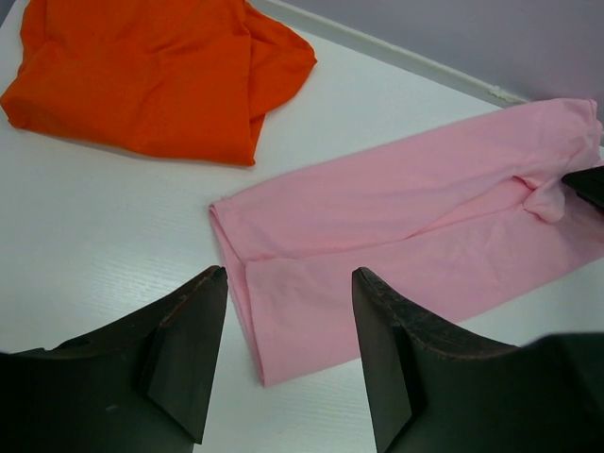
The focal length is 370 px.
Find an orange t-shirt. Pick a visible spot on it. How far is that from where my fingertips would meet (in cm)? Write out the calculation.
Where the fingertips would meet: pixel (290, 272), depth ≈ 14.9 cm
Orange t-shirt: pixel (176, 79), depth ≈ 37.2 cm
Ahead = object depth - fingertip depth = 37.2 - 14.9 = 22.3 cm
Right of the fingertips ≈ -12.4 cm
Down from the fingertips ≈ -17.0 cm
Total distance = sqrt(ahead^2 + right^2 + down^2) = sqrt(22.3^2 + (-12.4)^2 + (-17.0)^2) = 30.7 cm
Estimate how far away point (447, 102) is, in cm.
49.9
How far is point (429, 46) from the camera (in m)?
0.50
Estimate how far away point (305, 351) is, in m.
0.36
